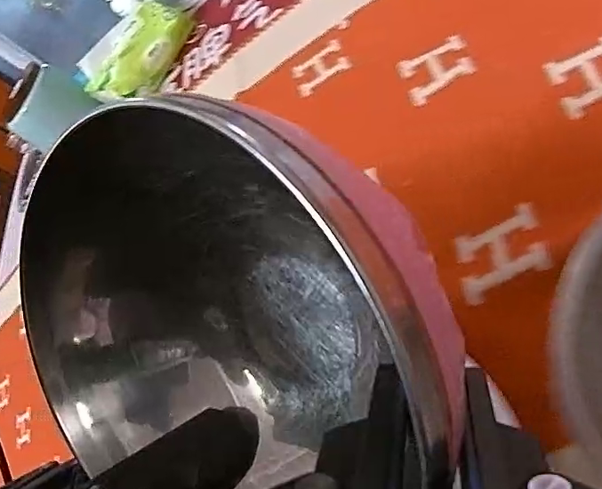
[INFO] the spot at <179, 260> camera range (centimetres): 15.5
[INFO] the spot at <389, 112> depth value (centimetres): 36.2
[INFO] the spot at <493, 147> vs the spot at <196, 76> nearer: spot at <493, 147>
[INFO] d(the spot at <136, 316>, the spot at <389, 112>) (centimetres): 25.6
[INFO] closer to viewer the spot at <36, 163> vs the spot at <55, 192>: spot at <55, 192>
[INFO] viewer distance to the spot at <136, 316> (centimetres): 15.9
